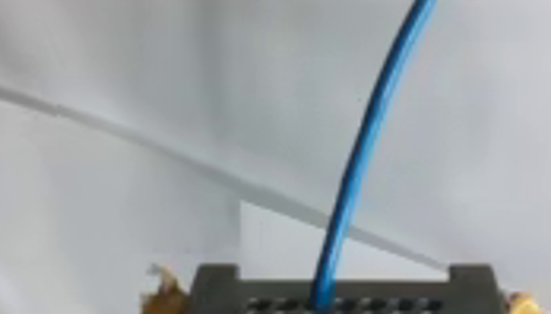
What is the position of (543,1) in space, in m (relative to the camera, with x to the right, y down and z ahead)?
(0.094, -0.055, 0.335)

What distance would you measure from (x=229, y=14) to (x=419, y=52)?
0.089 m

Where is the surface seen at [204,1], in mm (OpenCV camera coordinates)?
(-30, -66, 415)

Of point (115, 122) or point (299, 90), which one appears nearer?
point (299, 90)

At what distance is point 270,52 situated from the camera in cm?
40.5

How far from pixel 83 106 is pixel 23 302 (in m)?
0.144

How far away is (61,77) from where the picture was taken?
0.473m

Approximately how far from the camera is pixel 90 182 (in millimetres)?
488

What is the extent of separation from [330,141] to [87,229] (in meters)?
0.163

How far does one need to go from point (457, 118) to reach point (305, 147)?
0.242ft

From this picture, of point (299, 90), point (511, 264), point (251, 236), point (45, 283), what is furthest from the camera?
point (45, 283)

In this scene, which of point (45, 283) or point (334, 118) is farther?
point (45, 283)

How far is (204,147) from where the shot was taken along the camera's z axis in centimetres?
44.3

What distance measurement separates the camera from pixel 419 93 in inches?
14.65

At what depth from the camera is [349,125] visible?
39.6cm

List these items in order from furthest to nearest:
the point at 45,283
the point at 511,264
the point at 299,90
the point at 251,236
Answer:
the point at 45,283 → the point at 251,236 → the point at 299,90 → the point at 511,264

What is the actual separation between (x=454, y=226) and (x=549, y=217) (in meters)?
0.040

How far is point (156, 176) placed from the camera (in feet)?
1.526

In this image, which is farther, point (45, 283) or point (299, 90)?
point (45, 283)

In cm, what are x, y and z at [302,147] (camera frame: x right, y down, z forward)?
(1.2, -0.4, 41.3)

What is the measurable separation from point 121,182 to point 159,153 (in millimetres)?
32

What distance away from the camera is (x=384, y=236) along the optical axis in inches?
15.89

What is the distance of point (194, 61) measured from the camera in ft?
1.405
